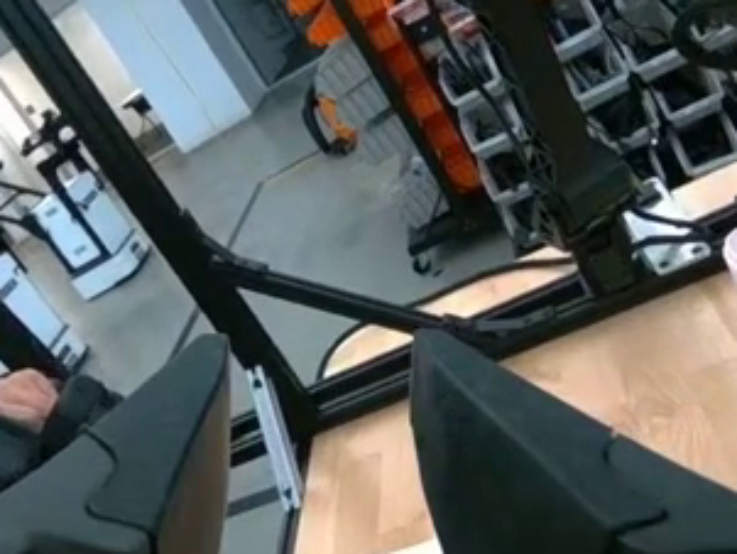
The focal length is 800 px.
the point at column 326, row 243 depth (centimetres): 401
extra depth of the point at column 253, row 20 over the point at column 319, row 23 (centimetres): 301
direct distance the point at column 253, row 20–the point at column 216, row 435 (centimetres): 630
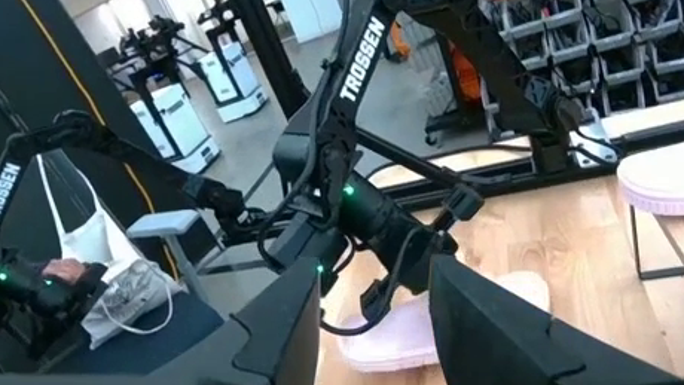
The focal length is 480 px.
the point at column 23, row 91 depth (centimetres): 218
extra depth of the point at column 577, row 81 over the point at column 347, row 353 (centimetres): 181
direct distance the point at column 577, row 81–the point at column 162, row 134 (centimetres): 321
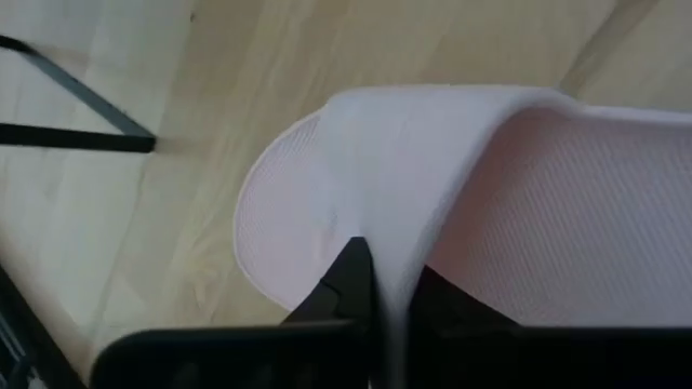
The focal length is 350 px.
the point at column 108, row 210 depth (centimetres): 26
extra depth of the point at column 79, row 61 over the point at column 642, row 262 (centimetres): 14
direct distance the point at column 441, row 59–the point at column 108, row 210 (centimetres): 25
